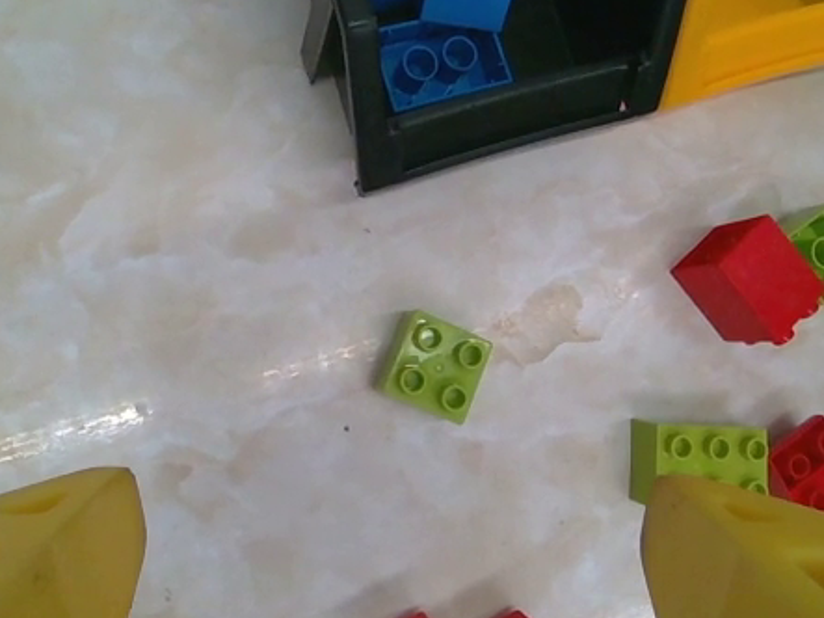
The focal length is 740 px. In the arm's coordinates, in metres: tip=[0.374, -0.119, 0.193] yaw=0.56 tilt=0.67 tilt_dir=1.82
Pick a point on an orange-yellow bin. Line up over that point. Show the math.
Orange-yellow bin: pixel (772, 30)
Going straight down, the gripper lands at: (276, 423)
Offset right in the picture ≈ 0.178 m
Offset up in the picture ≈ 0.147 m
Picture right, in the arm's axes = (cos(yaw), sin(yaw)) = (cos(0.56), sin(0.56)) = (0.847, 0.531)
Picture up, in the arm's axes = (-sin(yaw), cos(yaw)) = (-0.531, 0.847)
Move = offset right * picture right + offset up * picture up = 0.178 * (0.847, 0.531) + 0.147 * (-0.531, 0.847) = (0.073, 0.219) m
New position = tip + move = (0.374, -0.119) + (0.073, 0.219) = (0.447, 0.100) m
Length of the move = sqrt(0.073^2 + 0.219^2) = 0.231 m
Lined up already (within 0.02 m)? 0.231 >= 0.02, so no
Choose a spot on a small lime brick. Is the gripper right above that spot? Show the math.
Small lime brick: pixel (434, 363)
Going straight down, the gripper lands at: (276, 423)
Offset right in the picture ≈ 0.053 m
Offset up in the picture ≈ 0.021 m
Picture right, in the arm's axes = (cos(yaw), sin(yaw)) = (cos(0.56), sin(0.56)) = (0.847, 0.531)
Picture up, in the arm's axes = (-sin(yaw), cos(yaw)) = (-0.531, 0.847)
Move = offset right * picture right + offset up * picture up = 0.053 * (0.847, 0.531) + 0.021 * (-0.531, 0.847) = (0.034, 0.046) m
New position = tip + move = (0.374, -0.119) + (0.034, 0.046) = (0.408, -0.073) m
Length of the move = sqrt(0.034^2 + 0.046^2) = 0.057 m
Lined up (within 0.02 m)? 0.057 >= 0.02, so no
